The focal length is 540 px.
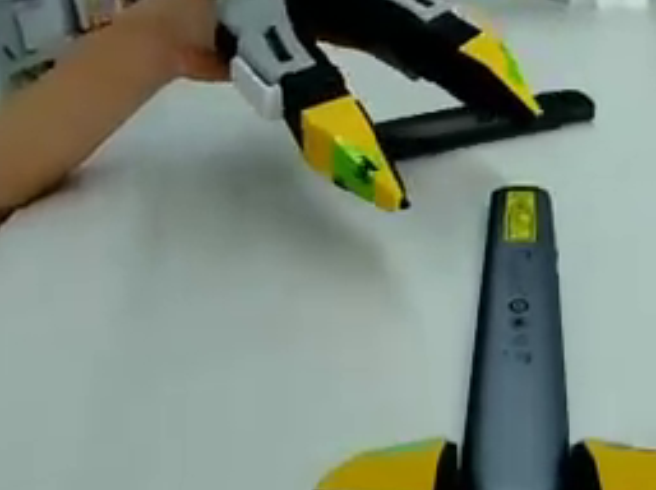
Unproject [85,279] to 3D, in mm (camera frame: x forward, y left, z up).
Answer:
(240, 118, -18)

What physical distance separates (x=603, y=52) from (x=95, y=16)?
2436 mm

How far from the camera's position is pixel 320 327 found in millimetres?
181

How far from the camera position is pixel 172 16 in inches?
11.08

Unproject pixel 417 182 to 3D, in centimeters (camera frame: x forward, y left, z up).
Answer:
(25.3, -4.3, 3.0)

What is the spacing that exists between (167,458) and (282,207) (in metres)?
0.14

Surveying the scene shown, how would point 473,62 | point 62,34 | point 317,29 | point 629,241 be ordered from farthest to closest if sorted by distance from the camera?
1. point 62,34
2. point 317,29
3. point 473,62
4. point 629,241

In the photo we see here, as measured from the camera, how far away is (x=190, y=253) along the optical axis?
239 millimetres

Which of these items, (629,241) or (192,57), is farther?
(192,57)

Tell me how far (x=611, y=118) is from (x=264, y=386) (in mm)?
250

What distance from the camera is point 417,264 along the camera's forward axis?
19.8 cm

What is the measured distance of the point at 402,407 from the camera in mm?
144

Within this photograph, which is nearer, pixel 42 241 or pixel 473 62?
pixel 473 62

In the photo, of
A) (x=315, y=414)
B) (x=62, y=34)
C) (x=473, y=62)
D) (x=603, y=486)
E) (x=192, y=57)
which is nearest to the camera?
(x=603, y=486)

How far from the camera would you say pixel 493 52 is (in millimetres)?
213

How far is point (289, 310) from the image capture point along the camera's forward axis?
0.19 metres

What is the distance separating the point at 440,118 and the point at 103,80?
0.21 metres

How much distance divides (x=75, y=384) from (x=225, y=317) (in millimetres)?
65

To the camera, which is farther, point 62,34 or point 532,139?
point 62,34

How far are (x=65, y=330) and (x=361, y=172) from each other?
142 millimetres

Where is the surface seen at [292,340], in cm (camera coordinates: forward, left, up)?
(17.8, 1.3, -3.1)

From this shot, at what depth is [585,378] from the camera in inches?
5.28

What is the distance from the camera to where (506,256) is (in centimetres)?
16.6
